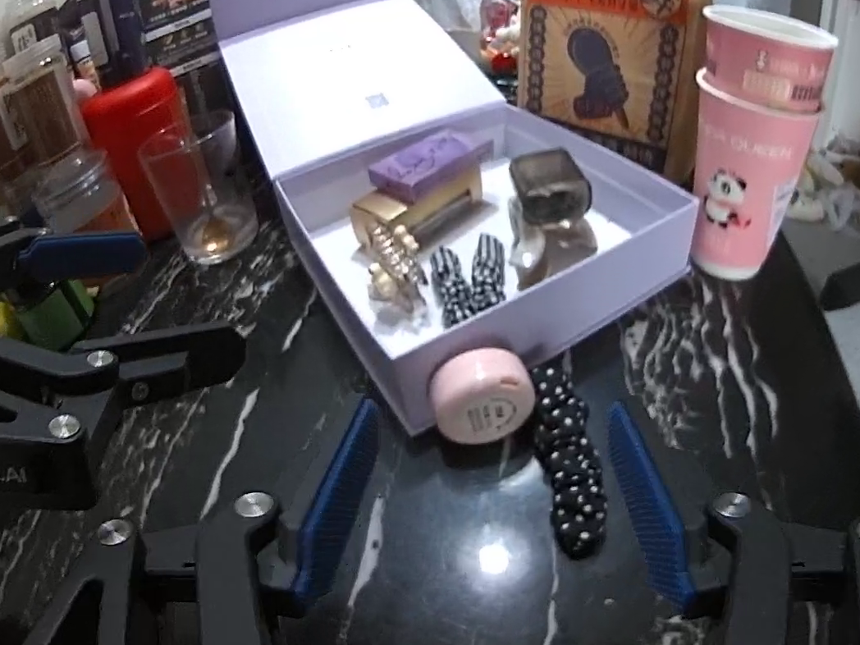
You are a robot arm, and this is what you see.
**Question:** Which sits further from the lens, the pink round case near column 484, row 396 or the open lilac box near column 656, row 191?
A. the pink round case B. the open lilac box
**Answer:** B

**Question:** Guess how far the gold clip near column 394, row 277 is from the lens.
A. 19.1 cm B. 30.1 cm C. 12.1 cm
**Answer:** B

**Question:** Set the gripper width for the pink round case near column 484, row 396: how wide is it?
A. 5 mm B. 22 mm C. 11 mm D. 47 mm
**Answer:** D

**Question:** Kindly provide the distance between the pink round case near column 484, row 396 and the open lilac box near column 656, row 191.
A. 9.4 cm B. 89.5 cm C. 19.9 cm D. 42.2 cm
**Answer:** C

